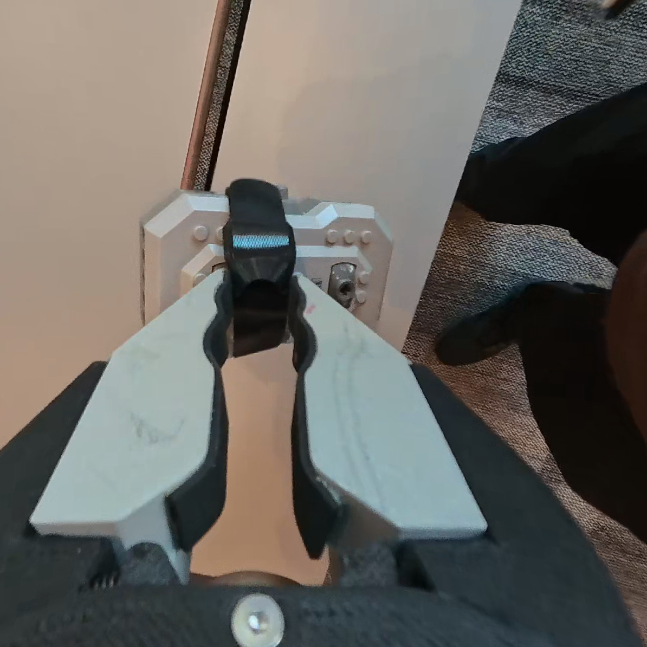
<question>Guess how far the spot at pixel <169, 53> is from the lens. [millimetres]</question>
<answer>Roughly 268 mm.</answer>
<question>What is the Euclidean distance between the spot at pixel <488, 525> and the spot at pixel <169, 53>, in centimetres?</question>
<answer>Roughly 31.2 cm.</answer>
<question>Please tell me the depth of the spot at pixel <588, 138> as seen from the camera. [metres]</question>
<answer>Roughly 0.462 m.</answer>
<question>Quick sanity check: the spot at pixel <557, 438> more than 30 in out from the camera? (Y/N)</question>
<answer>N.</answer>
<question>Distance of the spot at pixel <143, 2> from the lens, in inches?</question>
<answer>Roughly 10.3 in.</answer>
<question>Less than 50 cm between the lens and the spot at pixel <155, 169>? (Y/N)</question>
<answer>Y.</answer>
